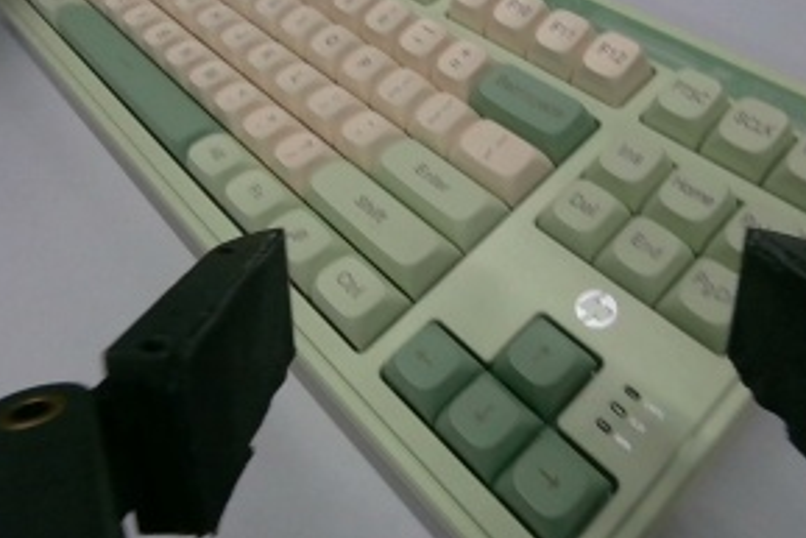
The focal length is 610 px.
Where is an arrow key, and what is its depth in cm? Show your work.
Location: (495, 408)
Opposite edges: (458, 397), (513, 452)
Apparent span = √((513 - 458)² + (452 - 397)²) = 78 px
Real span ≈ 1.6 cm
Distance from the camera = focal length × real span / apparent span = 610 × 1.6 / 78 = 12.5 cm
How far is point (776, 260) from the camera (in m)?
0.083
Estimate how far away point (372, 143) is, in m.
0.182
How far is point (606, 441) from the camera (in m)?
0.130
